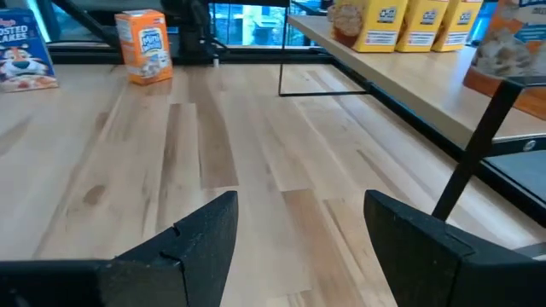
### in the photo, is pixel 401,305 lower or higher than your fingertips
lower

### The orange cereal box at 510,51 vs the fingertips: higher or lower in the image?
higher

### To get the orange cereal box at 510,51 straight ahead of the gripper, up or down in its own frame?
up

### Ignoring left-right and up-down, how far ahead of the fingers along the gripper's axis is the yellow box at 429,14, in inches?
8.8 in

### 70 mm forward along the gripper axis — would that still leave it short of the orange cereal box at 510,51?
yes

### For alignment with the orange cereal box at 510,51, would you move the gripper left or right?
right

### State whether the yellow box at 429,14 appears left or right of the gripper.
right

